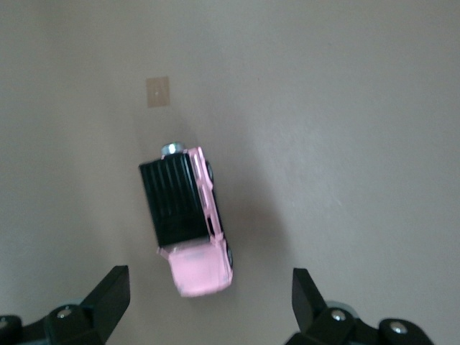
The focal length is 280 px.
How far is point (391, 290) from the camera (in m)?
0.25
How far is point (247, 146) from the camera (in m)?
0.26
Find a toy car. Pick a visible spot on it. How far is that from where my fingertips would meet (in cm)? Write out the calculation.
Where the fingertips would meet: pixel (213, 274), depth ≈ 16.4 cm
Toy car: pixel (177, 180), depth ≈ 21.2 cm
Forward = object depth - fingertip depth = 21.2 - 16.4 = 4.8 cm
Right of the fingertips ≈ -3.0 cm
Down from the fingertips ≈ -5.5 cm
Straight-line distance = √(forward² + right² + down²) = √(4.8² + (-3.0)² + (-5.5)²) = 7.9 cm
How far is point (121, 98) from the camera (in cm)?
27.0
